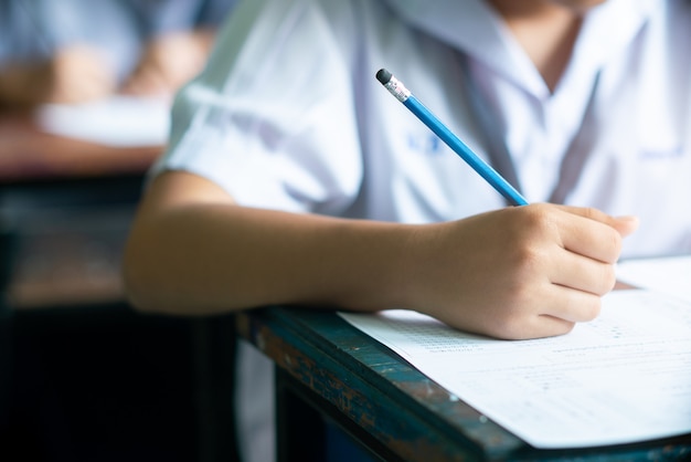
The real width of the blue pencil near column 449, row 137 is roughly six millimetres.
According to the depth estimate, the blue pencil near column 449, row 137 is seven hundred sixty-seven millimetres from the camera.
